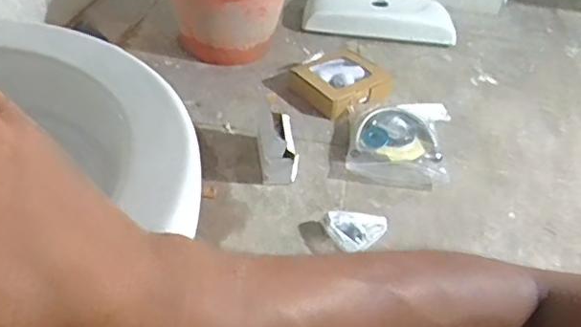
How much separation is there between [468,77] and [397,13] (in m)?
0.219

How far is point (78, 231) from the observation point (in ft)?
0.527

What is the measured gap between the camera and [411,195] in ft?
2.856

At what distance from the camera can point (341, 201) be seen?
84.3 centimetres

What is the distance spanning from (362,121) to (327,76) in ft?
0.429

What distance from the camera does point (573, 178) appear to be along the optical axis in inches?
37.51

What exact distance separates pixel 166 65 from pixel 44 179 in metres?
0.964

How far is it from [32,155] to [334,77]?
35.55 inches

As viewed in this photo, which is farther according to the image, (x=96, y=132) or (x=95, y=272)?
(x=96, y=132)

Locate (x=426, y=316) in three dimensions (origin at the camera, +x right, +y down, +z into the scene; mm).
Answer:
(62, 70, 253)

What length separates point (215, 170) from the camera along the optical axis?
2.876 ft

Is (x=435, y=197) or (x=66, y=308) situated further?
(x=435, y=197)

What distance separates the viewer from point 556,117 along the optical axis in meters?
1.107

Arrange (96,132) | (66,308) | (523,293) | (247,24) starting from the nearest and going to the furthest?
(66,308)
(523,293)
(96,132)
(247,24)

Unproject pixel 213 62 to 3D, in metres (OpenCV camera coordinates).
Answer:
(-0.158, -0.208, 1.116)

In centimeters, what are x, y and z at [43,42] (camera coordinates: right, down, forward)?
(-19.4, -9.5, 42.0)

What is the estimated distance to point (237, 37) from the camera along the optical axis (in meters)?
1.040

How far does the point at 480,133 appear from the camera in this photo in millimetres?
1045

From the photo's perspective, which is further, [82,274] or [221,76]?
[221,76]

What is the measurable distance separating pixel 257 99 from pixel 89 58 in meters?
0.628

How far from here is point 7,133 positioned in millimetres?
161

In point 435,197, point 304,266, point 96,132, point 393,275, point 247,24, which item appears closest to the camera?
point 304,266

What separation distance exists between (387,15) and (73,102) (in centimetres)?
95.4
